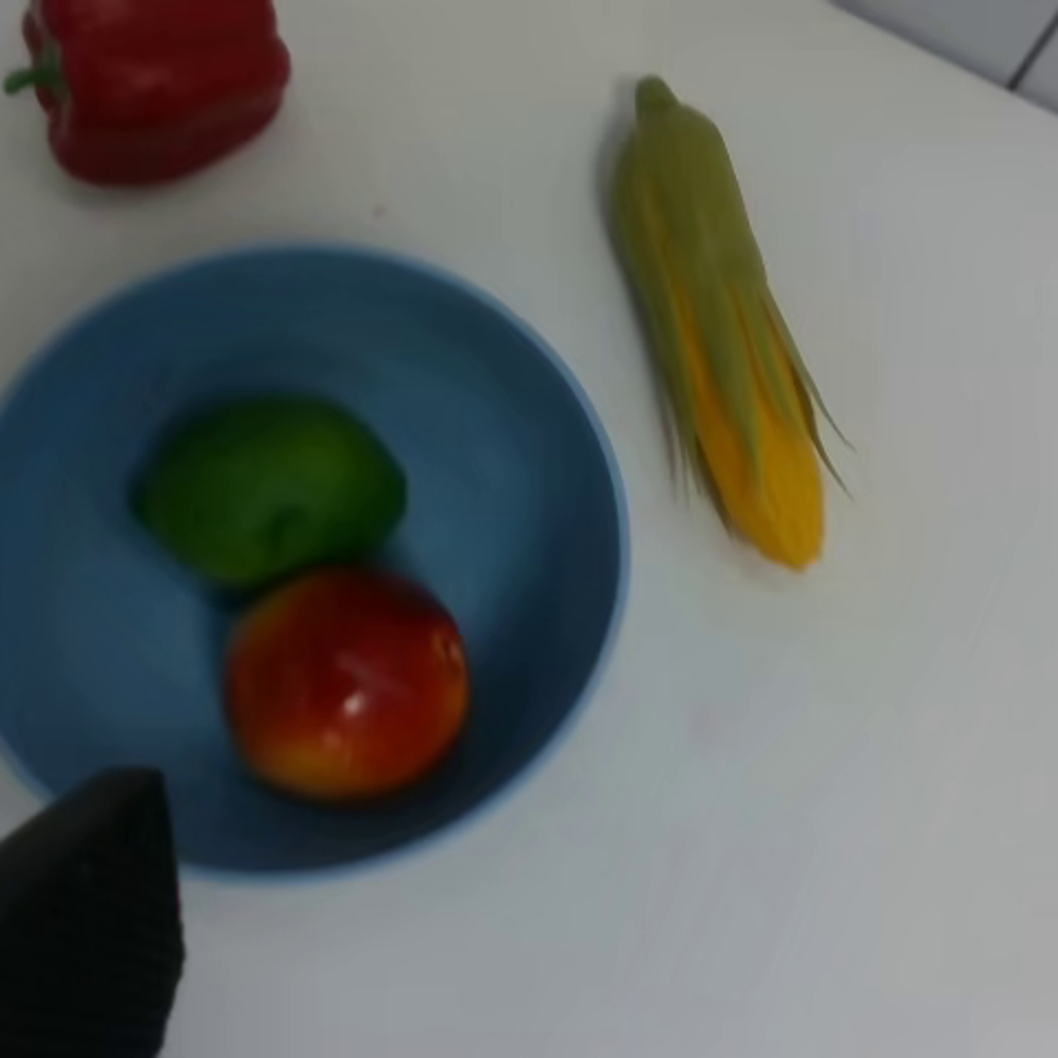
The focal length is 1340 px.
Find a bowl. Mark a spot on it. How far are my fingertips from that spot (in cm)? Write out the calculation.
Where the fingertips would meet: pixel (632, 864), depth ≈ 12.0 cm
Bowl: pixel (87, 640), depth ≈ 44.1 cm
Ahead = object depth - fingertip depth = 44.1 - 12.0 = 32.1 cm
Right of the fingertips ≈ -17.1 cm
Down from the fingertips ≈ 0.6 cm
Distance = sqrt(ahead^2 + right^2 + down^2) = sqrt(32.1^2 + (-17.1)^2 + 0.6^2) = 36.4 cm
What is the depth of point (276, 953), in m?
0.47
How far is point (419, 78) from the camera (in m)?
0.55
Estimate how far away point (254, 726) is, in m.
0.42
